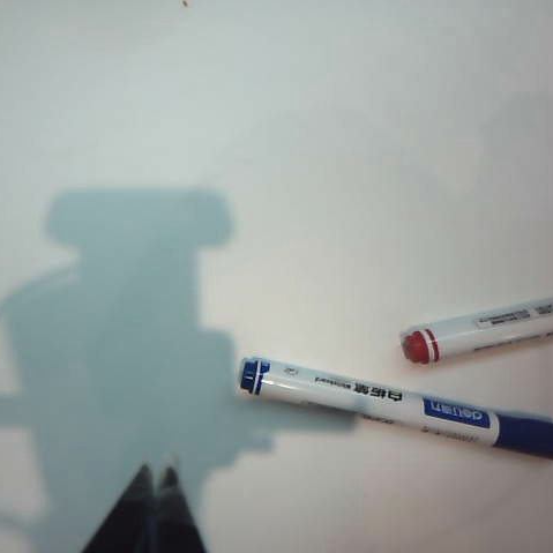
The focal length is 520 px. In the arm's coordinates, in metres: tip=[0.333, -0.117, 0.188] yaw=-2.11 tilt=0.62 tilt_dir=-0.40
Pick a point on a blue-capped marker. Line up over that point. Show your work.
Blue-capped marker: at (268, 379)
Going straight down, the gripper lands at: (219, 394)
Gap right in the picture ≈ 0.023 m
Gap up in the picture ≈ 0.009 m
Picture right, in the arm's axes = (cos(yaw), sin(yaw)) = (cos(-2.11), sin(-2.11)) = (-0.513, -0.858)
Picture up, in the arm's axes = (-sin(yaw), cos(yaw)) = (0.858, -0.513)
Move = gap right × picture right + gap up × picture up = 0.023 × (-0.513, -0.858) + 0.009 × (0.858, -0.513) = (-0.004, -0.024) m
New position = tip + move = (0.333, -0.117) + (-0.004, -0.024) = (0.329, -0.141) m
Length of the move = √((-0.004)² + (-0.024)²) = 0.024 m
Lined up already (within 0.02 m)? 0.024 ≥ 0.02, so no
